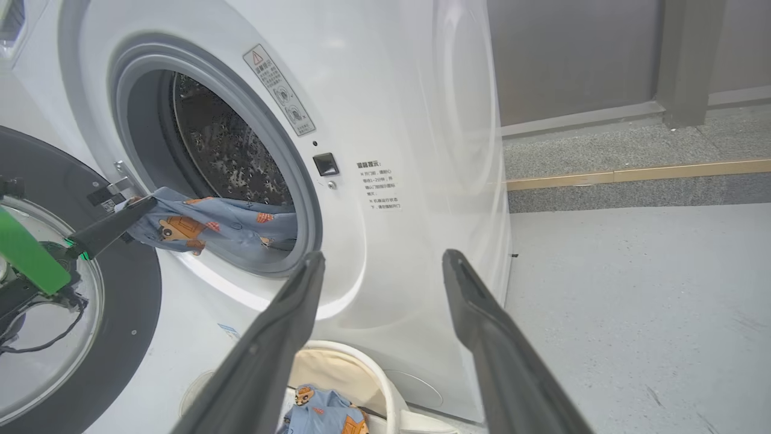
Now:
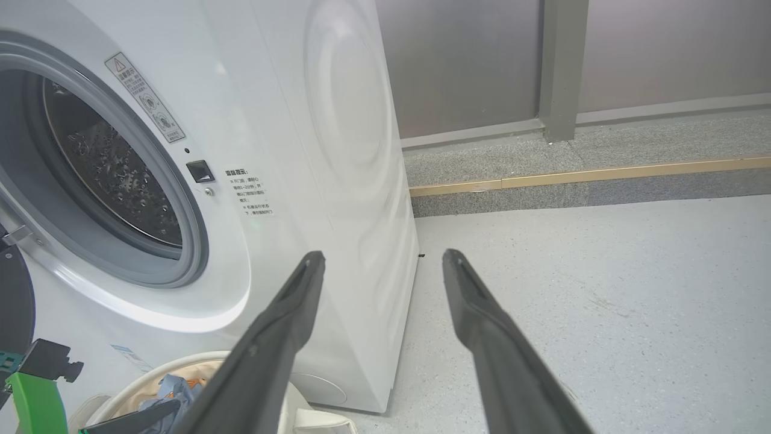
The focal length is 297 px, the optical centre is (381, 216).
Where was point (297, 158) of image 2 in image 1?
[427, 149]
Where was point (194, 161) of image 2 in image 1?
[320, 154]
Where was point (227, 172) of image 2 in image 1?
[359, 164]
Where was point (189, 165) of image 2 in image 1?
[315, 158]
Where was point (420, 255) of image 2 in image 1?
[514, 255]
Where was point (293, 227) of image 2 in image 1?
[419, 223]
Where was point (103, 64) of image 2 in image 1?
[241, 58]
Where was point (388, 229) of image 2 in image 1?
[490, 226]
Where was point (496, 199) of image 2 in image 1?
[604, 194]
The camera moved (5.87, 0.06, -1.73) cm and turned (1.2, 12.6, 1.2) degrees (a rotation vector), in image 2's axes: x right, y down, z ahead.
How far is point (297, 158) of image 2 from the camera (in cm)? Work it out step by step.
In image 1: (427, 149)
Lens distortion: small
With the camera's turn undone = (427, 149) rotated by (-1.2, -12.6, -1.2) degrees = (360, 156)
Disparity in x = 360 - 297 = 63 px
Pixels from centre = 360 - 381 = -21 px
Depth = (focal length × move right - pixels from centre × move ahead) / disparity = (297 × 5.87 - (-21) × (-1.73)) / 63 = (1743.39 - 36.33) / 63 = 1707.06 / 63 = 27.1 cm
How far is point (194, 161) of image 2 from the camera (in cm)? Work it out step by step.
In image 1: (320, 154)
Lens distortion: small
With the camera's turn undone = (320, 154) rotated by (-1.2, -12.6, -1.2) degrees = (247, 158)
Disparity in x = 247 - 194 = 53 px
Pixels from centre = 247 - 381 = -134 px
Depth = (focal length × move right - pixels from centre × move ahead) / disparity = (297 × 5.87 - (-134) × (-1.73)) / 53 = (1743.39 - 231.82) / 53 = 1511.57 / 53 = 28.5 cm
